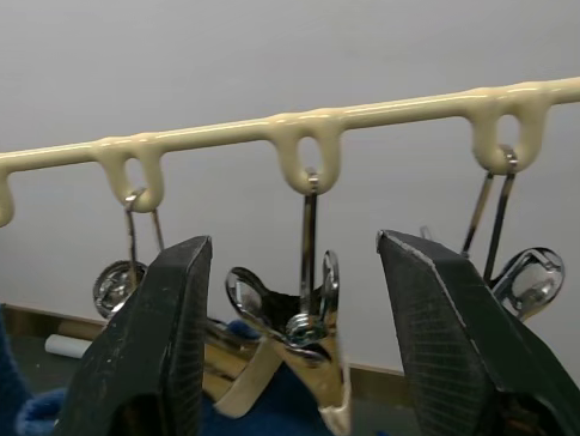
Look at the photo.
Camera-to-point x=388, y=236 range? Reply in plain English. Relative to the camera, point x=388, y=236 sits at a depth of 10.5 centimetres.
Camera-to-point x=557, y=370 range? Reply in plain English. Relative to the camera, point x=557, y=370 sits at a depth of 6.6 centimetres.
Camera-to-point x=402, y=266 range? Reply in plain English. Relative to the camera, point x=402, y=266 sits at a depth of 9.5 centimetres.
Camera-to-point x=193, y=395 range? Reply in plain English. Relative to the camera, point x=193, y=395 sits at a depth of 7.5 centimetres.
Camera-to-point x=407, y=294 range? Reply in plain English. Relative to the camera, point x=407, y=294 sits at a depth of 9.2 centimetres.
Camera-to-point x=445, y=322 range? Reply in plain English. Relative to the camera, point x=445, y=322 sits at a depth of 7.5 centimetres.
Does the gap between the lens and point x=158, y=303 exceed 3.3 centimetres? Yep
